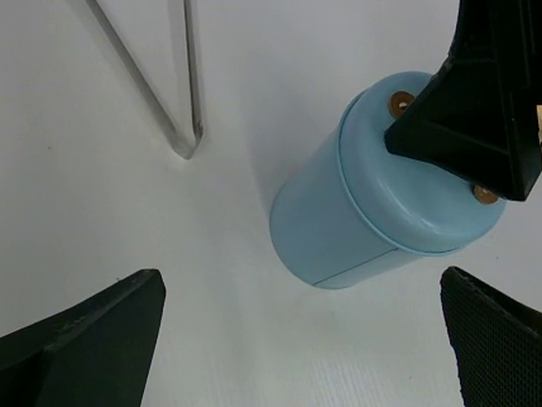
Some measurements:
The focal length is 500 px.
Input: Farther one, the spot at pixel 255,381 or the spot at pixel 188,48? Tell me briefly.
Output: The spot at pixel 188,48 is the farther one.
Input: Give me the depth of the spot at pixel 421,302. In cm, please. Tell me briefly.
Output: Its depth is about 42.3 cm.
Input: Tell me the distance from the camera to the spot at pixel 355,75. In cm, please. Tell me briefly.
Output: 47.9 cm.
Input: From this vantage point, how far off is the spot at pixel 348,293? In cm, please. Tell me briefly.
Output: Estimated at 40.5 cm.
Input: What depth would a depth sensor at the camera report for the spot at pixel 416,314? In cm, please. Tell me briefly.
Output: Around 41.8 cm.
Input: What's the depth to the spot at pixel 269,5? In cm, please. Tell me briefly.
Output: Maybe 47.6 cm.
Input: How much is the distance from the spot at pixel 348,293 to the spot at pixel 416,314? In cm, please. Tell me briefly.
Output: 6.6 cm
